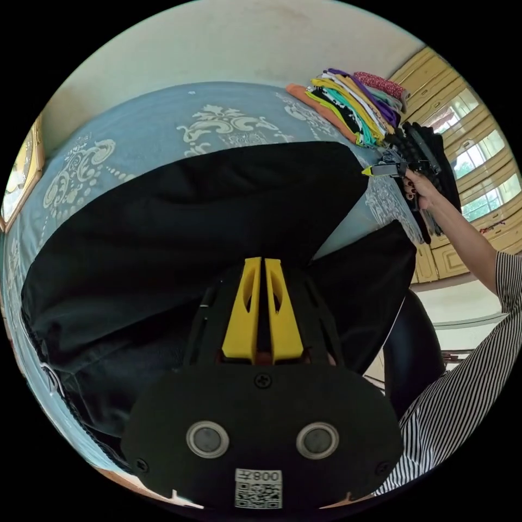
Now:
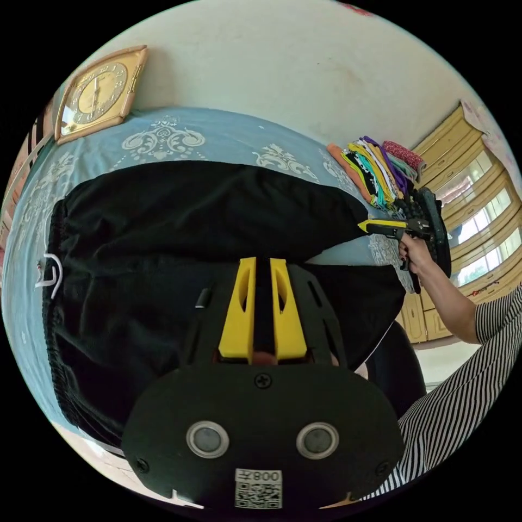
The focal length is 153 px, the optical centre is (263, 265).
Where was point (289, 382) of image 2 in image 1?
on the gripper
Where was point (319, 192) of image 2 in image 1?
[284, 147]
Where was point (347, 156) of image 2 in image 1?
[314, 93]
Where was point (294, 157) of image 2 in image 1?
[241, 111]
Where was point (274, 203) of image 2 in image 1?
[213, 193]
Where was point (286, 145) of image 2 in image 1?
[228, 101]
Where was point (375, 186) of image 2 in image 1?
[357, 122]
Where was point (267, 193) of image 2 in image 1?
[200, 182]
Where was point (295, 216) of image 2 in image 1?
[250, 200]
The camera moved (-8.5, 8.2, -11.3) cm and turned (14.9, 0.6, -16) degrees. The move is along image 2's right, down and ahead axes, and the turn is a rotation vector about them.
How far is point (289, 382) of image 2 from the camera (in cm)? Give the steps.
Same point in image 1: it moves with the camera, so can't triangulate
Estimated depth ≈ 4.7 cm
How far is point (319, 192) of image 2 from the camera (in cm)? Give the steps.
Same point in image 1: (284, 147)
Lens distortion: too large to triangulate
Estimated depth ≈ 49.2 cm
